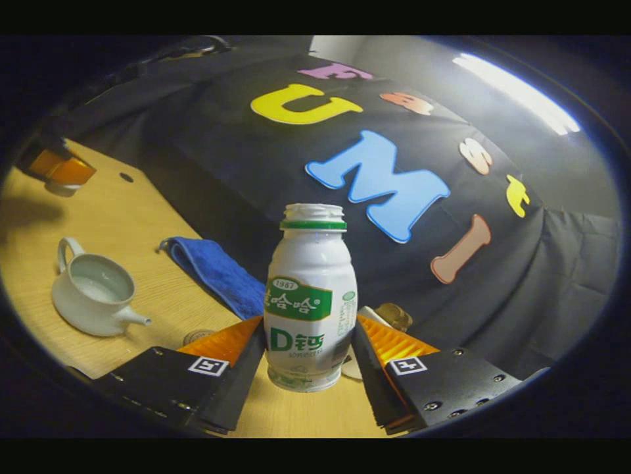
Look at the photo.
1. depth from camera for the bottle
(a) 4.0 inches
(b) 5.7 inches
a
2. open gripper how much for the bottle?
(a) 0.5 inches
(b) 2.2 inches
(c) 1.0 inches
b
